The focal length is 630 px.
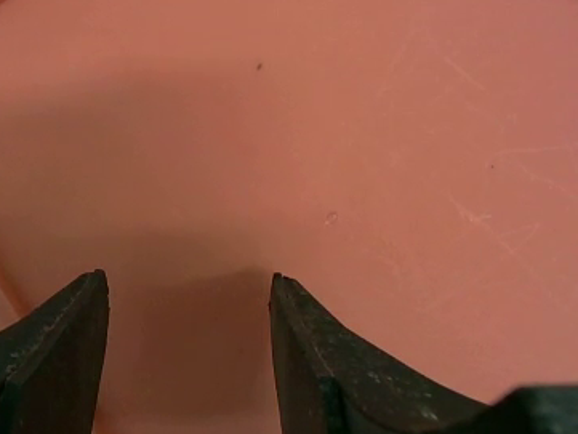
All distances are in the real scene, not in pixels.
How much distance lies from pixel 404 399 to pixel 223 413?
9.4 centimetres

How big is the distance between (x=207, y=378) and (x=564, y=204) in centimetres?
9.9

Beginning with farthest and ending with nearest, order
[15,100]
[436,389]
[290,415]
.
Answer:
[15,100], [290,415], [436,389]

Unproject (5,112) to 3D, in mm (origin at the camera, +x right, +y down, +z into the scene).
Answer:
(-76, -28, 159)

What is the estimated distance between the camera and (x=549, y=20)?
0.523ft

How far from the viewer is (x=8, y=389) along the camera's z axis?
79 mm

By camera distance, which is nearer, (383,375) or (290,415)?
(383,375)

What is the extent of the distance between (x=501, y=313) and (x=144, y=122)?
0.102m

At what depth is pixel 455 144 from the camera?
16.1cm

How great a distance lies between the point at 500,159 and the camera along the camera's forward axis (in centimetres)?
16.1

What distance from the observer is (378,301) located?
0.162 meters

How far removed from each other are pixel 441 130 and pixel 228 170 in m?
0.054

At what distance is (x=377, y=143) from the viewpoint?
161mm

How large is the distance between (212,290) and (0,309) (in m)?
0.056

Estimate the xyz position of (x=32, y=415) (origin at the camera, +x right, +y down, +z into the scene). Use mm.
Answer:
(-38, 29, 88)

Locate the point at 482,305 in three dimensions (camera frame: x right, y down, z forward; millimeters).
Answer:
(47, 22, 162)

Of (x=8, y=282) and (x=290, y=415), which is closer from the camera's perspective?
(x=290, y=415)

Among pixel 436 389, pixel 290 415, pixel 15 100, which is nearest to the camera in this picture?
pixel 436 389

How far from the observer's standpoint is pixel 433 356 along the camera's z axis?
16.2cm

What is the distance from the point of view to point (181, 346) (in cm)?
16.2

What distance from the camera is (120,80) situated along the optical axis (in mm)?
160

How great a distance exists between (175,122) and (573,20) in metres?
0.101

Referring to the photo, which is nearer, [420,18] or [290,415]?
[290,415]
